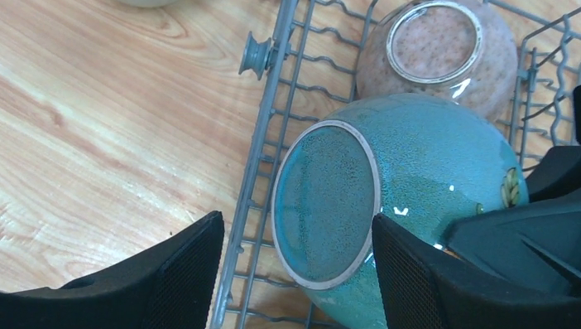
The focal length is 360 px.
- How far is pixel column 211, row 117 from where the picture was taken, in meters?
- 0.309 m.
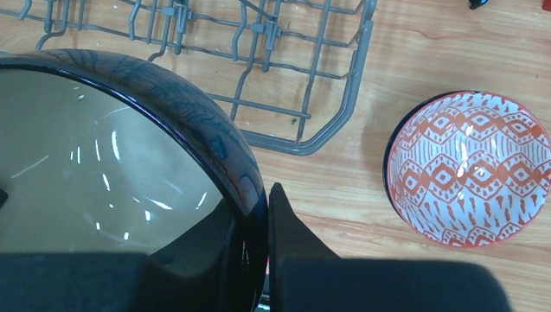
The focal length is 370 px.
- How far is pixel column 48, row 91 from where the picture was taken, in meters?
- 0.130 m.
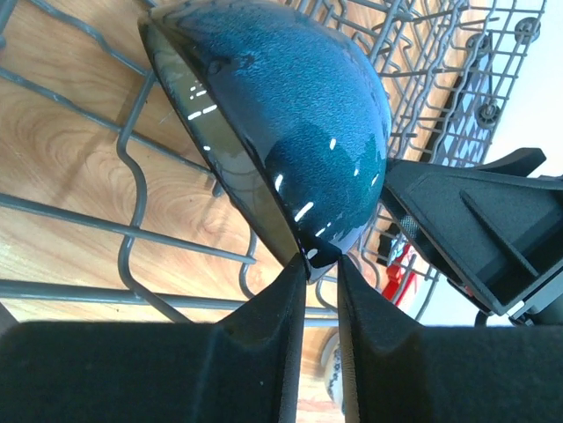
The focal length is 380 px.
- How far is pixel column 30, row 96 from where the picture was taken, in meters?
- 0.158 m.
